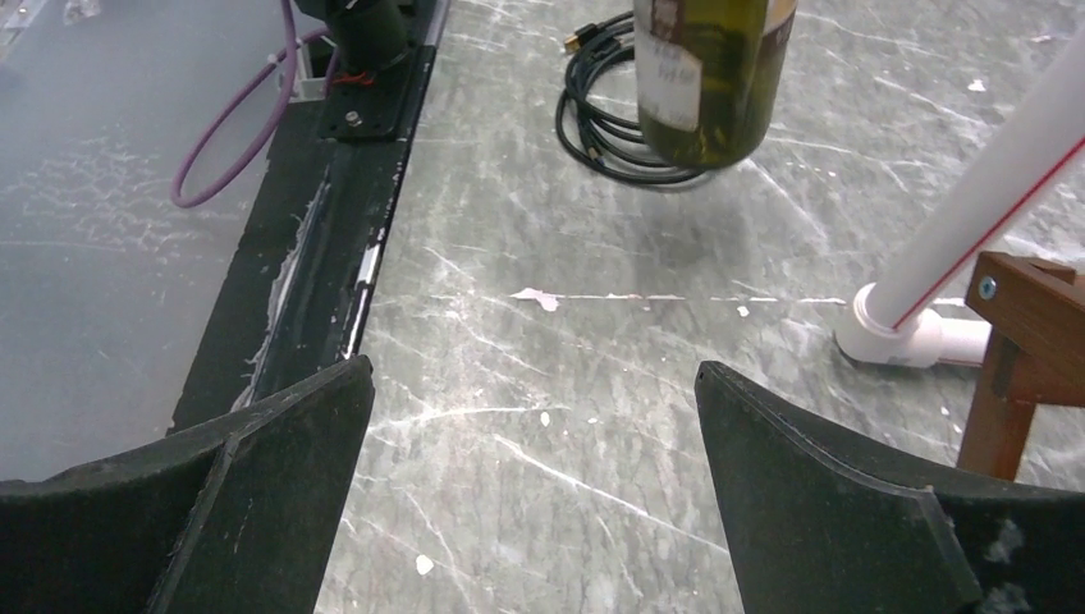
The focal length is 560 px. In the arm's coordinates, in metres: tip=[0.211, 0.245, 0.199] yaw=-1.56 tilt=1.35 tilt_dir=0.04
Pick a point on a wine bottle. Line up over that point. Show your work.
Wine bottle: at (710, 44)
Going straight down, the gripper lands at: (588, 491)
Error right in the picture ≈ 0.073 m
Error up in the picture ≈ 0.164 m
Picture right, in the arm's axes = (cos(yaw), sin(yaw)) = (cos(-1.56), sin(-1.56)) = (0.011, -1.000)
Picture up, in the arm's axes = (-sin(yaw), cos(yaw)) = (1.000, 0.011)
Move = error right × picture right + error up × picture up = 0.073 × (0.011, -1.000) + 0.164 × (1.000, 0.011) = (0.165, -0.071) m
Goal = tip + move = (0.211, 0.245) + (0.165, -0.071) = (0.376, 0.174) m
Length of the move = √(0.165² + (-0.071)²) = 0.180 m
Lined up before the move (within 0.02 m)? 0.180 ≥ 0.02, so no
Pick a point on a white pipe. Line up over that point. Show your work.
White pipe: at (1030, 154)
Going straight down, the gripper lands at: (588, 491)
Error right in the picture ≈ 0.155 m
Error up in the picture ≈ 0.068 m
Picture right, in the arm's axes = (cos(yaw), sin(yaw)) = (cos(-1.56), sin(-1.56)) = (0.011, -1.000)
Picture up, in the arm's axes = (-sin(yaw), cos(yaw)) = (1.000, 0.011)
Move = error right × picture right + error up × picture up = 0.155 × (0.011, -1.000) + 0.068 × (1.000, 0.011) = (0.070, -0.154) m
Goal = tip + move = (0.211, 0.245) + (0.070, -0.154) = (0.281, 0.091) m
Length of the move = √(0.070² + (-0.154)²) = 0.169 m
Lined up before the move (within 0.02 m)? 0.169 ≥ 0.02, so no
